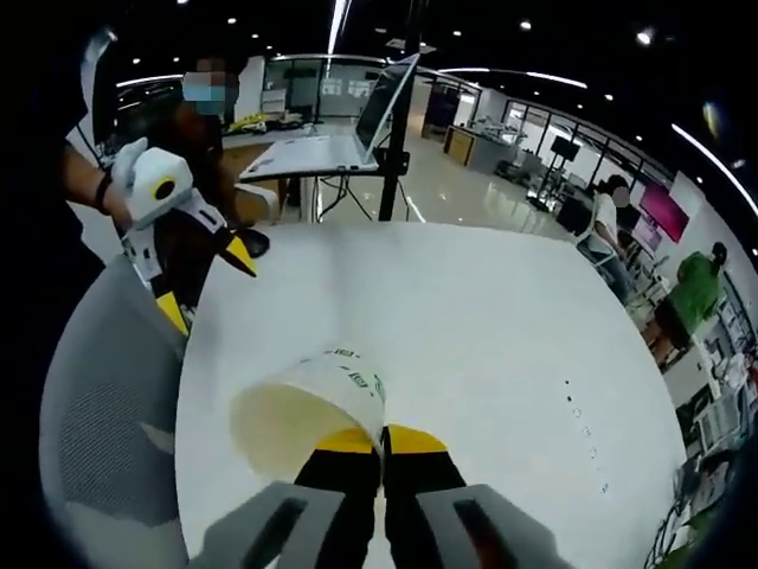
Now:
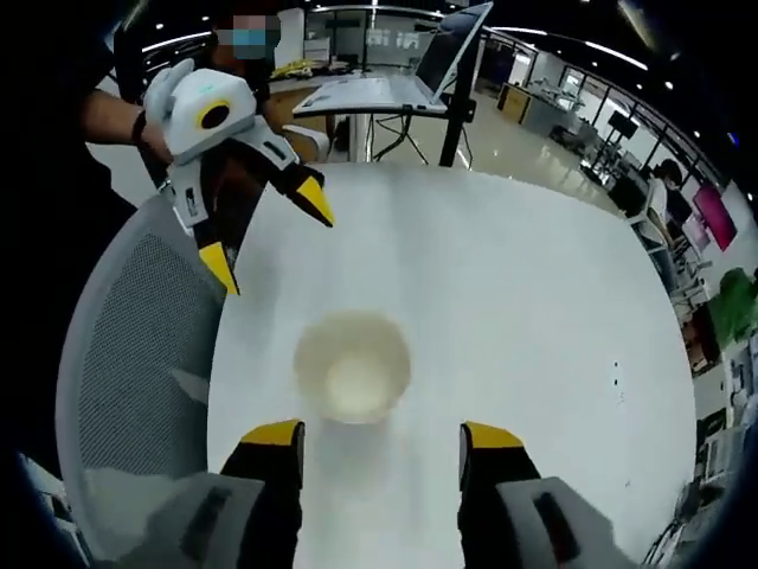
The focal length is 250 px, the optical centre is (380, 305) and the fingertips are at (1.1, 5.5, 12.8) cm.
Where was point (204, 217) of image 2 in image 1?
[159, 272]
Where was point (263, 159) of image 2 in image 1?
[199, 224]
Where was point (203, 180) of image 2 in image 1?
[156, 242]
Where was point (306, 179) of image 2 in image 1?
[232, 240]
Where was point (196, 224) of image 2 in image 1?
[152, 278]
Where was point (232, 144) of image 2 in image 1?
[176, 212]
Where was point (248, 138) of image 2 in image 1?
[187, 207]
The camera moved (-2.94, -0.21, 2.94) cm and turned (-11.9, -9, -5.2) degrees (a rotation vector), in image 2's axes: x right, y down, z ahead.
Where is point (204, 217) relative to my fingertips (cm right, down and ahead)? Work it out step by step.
In image 1: (159, 272)
Lens distortion: too large to triangulate
Estimated depth ~ 15.6 cm
Right of the camera ~ -14.2 cm
Down from the camera ~ -7.1 cm
From the fingertips = (right, down, depth) - fingertips = (-14.2, -7.1, 15.6) - (1.1, 5.5, 12.8) = (-15.3, -12.6, 2.8) cm
If I closed now, would that point be between the fingertips? no
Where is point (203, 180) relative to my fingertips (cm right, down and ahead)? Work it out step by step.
In image 1: (156, 242)
Lens distortion: too large to triangulate
Estimated depth ~ 15.1 cm
Right of the camera ~ -14.9 cm
Down from the camera ~ -10.5 cm
From the fingertips = (right, down, depth) - fingertips = (-14.9, -10.5, 15.1) - (1.1, 5.5, 12.8) = (-16.0, -16.0, 2.3) cm
If I closed now, would that point be between the fingertips? no
